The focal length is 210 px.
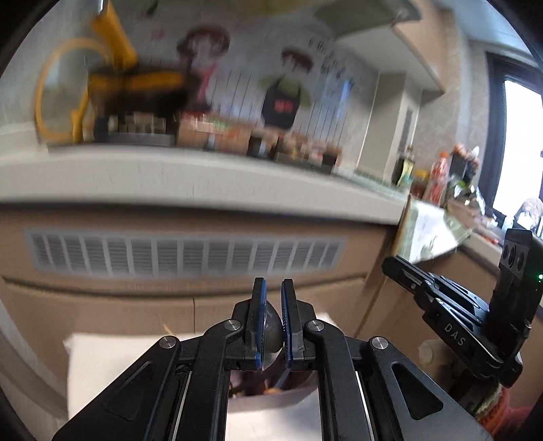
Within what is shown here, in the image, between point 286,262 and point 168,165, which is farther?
point 286,262

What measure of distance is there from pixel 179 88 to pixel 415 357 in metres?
1.24

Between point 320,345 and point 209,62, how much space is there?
2.814ft

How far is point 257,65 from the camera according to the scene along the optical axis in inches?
24.94

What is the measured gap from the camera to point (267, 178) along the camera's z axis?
24.6 centimetres

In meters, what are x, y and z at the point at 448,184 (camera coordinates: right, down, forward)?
(0.848, -0.215, 0.717)

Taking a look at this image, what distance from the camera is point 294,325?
0.264 feet

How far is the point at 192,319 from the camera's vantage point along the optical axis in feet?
1.09

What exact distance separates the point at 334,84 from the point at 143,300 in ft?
3.53

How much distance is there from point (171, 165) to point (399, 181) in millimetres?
1023

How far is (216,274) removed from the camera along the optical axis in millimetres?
307

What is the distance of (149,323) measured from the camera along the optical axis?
11.61 inches

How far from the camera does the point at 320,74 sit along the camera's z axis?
2.435 feet

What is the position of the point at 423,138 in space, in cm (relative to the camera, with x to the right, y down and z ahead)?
(82.4, -49.6, 84.0)

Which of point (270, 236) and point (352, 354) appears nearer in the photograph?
point (352, 354)

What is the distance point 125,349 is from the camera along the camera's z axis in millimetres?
263

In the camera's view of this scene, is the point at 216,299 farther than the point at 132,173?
Yes
